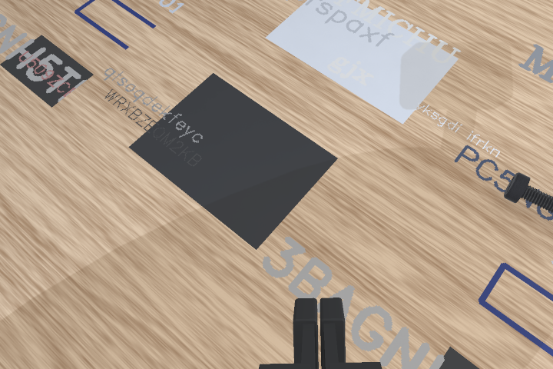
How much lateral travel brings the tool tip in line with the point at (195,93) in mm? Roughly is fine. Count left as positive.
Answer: 91
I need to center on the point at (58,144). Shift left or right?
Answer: left
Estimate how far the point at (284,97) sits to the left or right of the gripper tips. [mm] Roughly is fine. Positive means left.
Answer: 24
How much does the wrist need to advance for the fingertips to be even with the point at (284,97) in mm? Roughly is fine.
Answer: 192
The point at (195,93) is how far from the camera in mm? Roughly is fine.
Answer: 348
